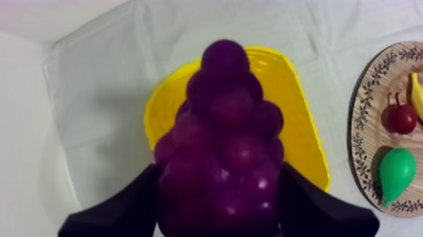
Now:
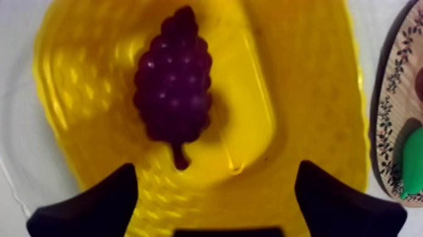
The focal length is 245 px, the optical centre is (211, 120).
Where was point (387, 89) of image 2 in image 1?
[356, 128]
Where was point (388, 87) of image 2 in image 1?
[356, 126]
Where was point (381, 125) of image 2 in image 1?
[356, 153]
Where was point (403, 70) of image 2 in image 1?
[367, 113]
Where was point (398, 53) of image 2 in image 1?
[361, 102]
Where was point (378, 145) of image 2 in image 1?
[357, 168]
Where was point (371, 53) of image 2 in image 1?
[342, 106]
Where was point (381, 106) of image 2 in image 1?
[353, 140]
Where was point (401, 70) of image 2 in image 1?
[365, 113]
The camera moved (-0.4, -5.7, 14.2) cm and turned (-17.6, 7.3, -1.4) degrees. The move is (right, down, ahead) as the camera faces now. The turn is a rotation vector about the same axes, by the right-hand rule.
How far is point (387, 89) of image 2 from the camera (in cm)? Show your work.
Same point in image 1: (356, 128)
Lens distortion: too large to triangulate
Estimated depth ≈ 21.4 cm
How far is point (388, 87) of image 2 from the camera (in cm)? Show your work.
Same point in image 1: (356, 126)
Lens distortion: too large to triangulate
Estimated depth ≈ 21.4 cm
